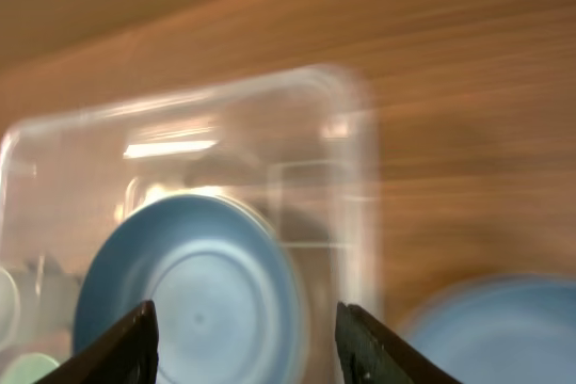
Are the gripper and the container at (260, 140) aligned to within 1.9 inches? yes
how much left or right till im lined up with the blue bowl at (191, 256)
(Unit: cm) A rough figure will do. Something like 7 centimetres to the left.
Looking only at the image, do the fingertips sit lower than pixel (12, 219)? Yes.
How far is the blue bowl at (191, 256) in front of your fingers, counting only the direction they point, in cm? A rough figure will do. The blue bowl at (191, 256) is 21 centimetres ahead.
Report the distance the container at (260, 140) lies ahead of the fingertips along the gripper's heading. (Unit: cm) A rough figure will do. 26 centimetres.
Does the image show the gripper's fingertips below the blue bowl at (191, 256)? Yes.
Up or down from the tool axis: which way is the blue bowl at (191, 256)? Move the gripper down.
